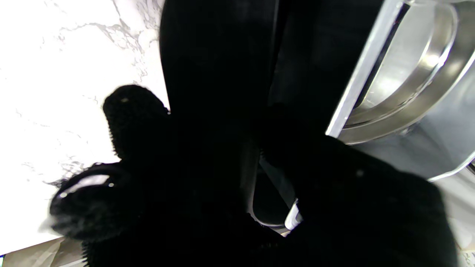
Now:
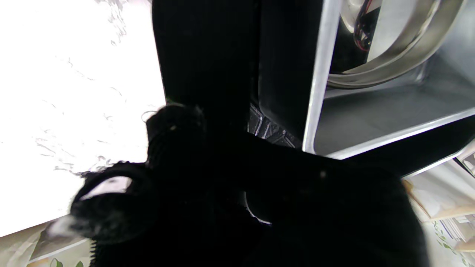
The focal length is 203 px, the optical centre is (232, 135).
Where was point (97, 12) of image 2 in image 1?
[122, 58]
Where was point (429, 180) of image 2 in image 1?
[460, 206]
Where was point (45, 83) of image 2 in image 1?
[73, 117]
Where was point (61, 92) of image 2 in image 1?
[86, 124]
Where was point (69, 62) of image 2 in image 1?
[95, 99]
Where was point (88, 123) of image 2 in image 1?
[109, 150]
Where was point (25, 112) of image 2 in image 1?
[54, 142]
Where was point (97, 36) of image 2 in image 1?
[121, 77]
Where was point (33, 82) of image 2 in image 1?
[63, 117]
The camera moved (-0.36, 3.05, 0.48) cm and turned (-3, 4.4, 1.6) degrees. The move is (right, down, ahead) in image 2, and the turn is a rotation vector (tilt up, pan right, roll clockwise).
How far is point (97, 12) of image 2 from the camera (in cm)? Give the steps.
In image 1: (122, 58)
Lens distortion: small
Without the rotation = (122, 58) rotated by (3, -4.4, -1.6) degrees = (96, 45)
Shift in y = 45 − 12 = 33 px
Pixels from centre = 45 − 135 = -90 px
Depth = (focal length × move down − pixels from centre × move ahead) / shift = (203 × 3.05 − (-90) × 0.48) / 33 = (619.15 − (-43.2)) / 33 = 662.35 / 33 = 20.1 cm
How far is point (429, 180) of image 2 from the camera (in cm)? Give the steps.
In image 1: (460, 206)
Lens distortion: too large to triangulate
Depth ≈ 101.7 cm
